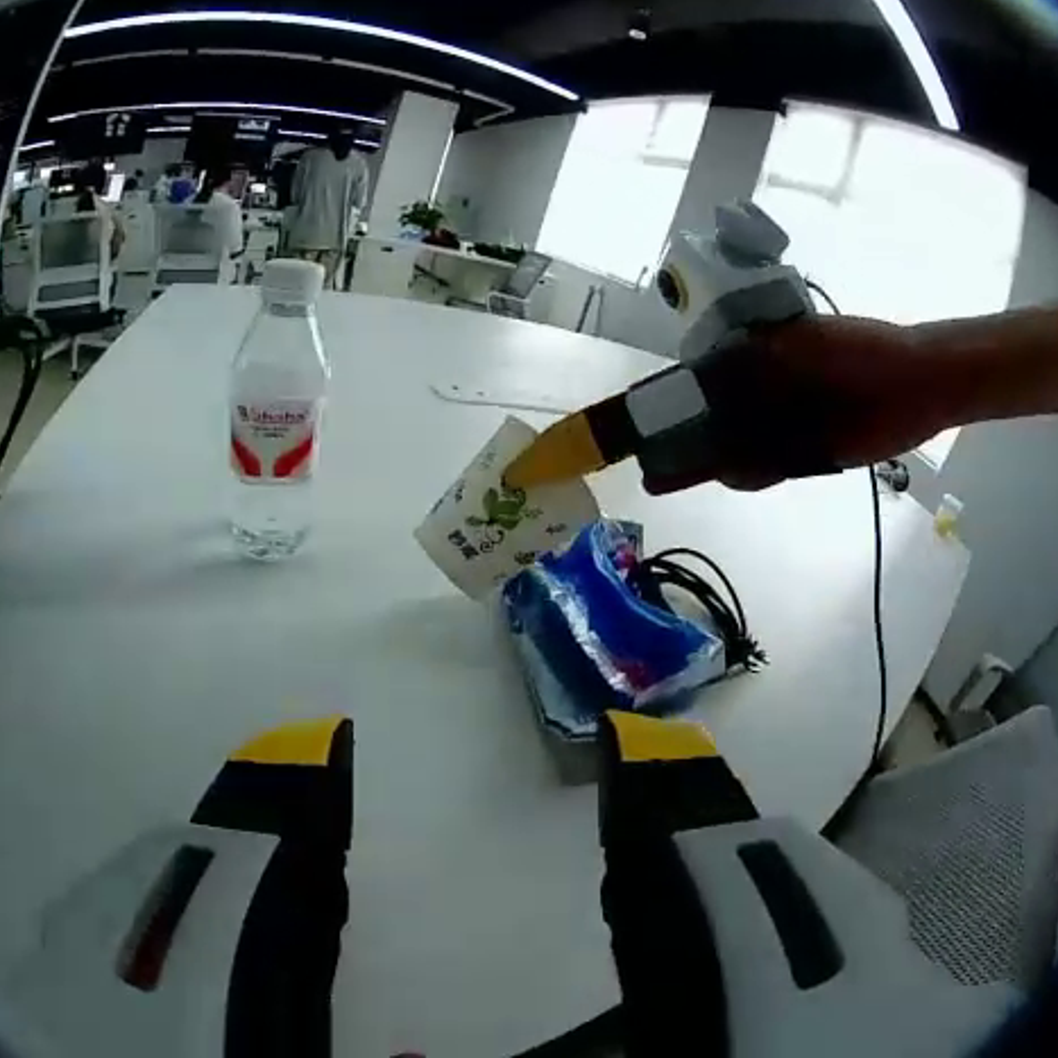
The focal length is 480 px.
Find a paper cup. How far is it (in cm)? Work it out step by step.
Pixel: (485, 531)
Opposite edges: (462, 472), (537, 554)
Span in the image = √((537 − 462)² + (554 − 472)²) = 111 px
Real span ≈ 5.6 cm
Depth = focal length × real span / span in the image = 480 × 5.6 / 111 = 24.2 cm
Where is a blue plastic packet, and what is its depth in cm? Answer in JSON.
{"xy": [594, 649], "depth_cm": 25.9}
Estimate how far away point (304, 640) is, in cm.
24.1
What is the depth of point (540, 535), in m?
0.23
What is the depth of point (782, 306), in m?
0.18
